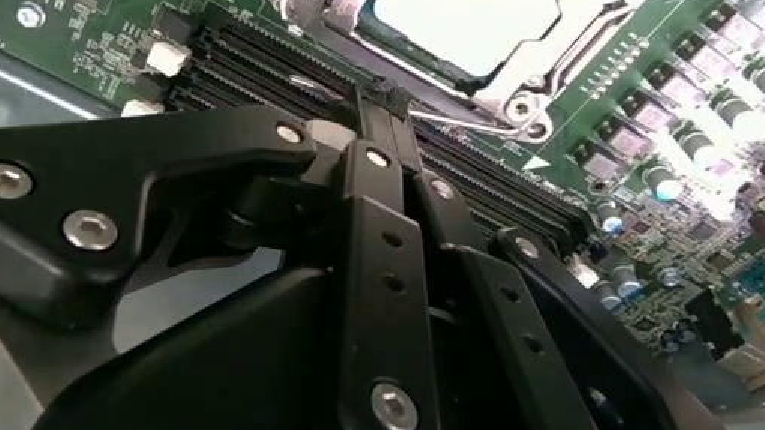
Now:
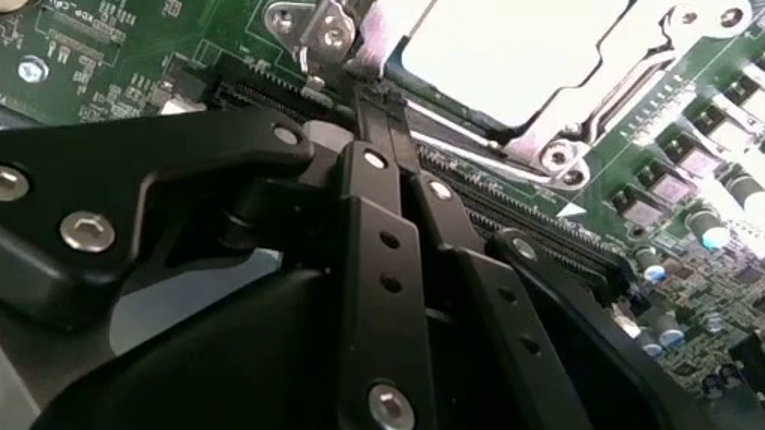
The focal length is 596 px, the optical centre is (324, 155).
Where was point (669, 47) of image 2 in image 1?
[623, 3]
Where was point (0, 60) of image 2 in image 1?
[0, 6]
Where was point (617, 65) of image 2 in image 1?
[575, 19]
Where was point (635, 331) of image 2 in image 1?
[591, 280]
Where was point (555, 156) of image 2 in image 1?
[519, 108]
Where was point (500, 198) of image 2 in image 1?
[468, 150]
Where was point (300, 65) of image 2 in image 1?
[281, 14]
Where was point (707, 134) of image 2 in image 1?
[659, 88]
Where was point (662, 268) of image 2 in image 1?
[619, 220]
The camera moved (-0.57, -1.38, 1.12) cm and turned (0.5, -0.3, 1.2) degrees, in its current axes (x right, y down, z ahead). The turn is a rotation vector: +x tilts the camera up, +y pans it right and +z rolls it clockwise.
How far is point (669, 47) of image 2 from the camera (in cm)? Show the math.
In image 1: (623, 3)
Lens distortion: small
With the camera's turn undone = (623, 3) rotated by (-0.5, 0.3, -1.2) degrees = (623, 2)
Shift in x = 623 − 669 = -46 px
Pixels from centre = 623 − 324 = 299 px
Depth = (focal length × move right − pixels from centre × move ahead) / shift = (596 × (-0.57) − 299 × 1.12) / (-46) = (-339.72 − 334.88) / (-46) = -674.6 / (-46) = 14.7 cm
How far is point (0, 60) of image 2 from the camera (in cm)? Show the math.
In image 1: (0, 6)
Lens distortion: small
With the camera's turn undone = (0, 6) rotated by (-0.5, 0.3, -1.2) degrees = (2, 19)
Shift in y = 19 − 60 = -41 px
Pixels from centre = 19 − 155 = -136 px
Depth = (focal length × move down − pixels from centre × move ahead) / shift = (596 × (-1.38) − (-136) × 1.12) / (-41) = (-822.48 − (-152.32)) / (-41) = -670.16 / (-41) = 16.3 cm
